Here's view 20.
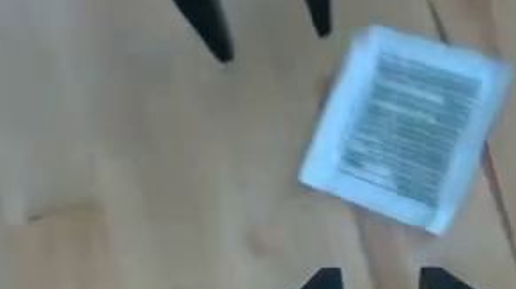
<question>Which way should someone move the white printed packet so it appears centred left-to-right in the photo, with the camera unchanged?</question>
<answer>Left</answer>
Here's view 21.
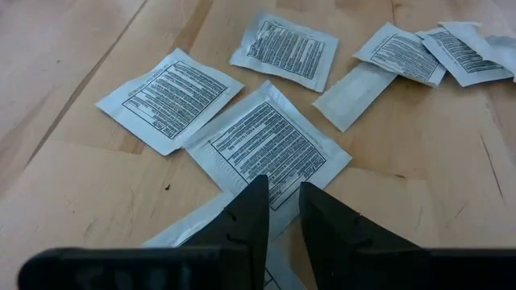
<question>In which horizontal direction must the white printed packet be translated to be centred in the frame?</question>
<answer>Right</answer>
